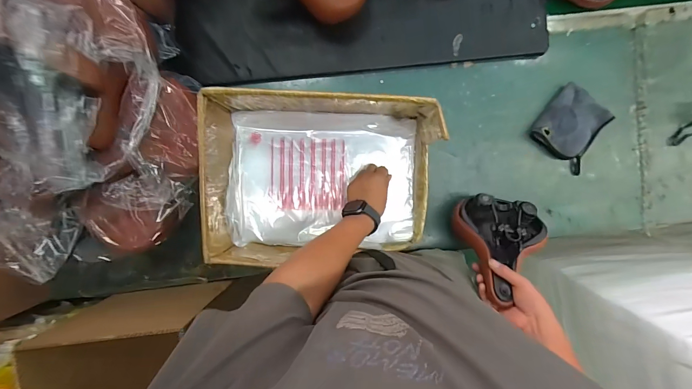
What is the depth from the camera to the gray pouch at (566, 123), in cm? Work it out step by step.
Edges: (595, 100), (550, 153)
Physical size across the view ≈ 16.6 cm
Apparent size = √((595 - 550)² + (153 - 100)²) = 70 px
Focal length ≈ 310 px
Depth = focal length · physical size / apparent size = 310 · 16.6 / 70 = 73.5 cm
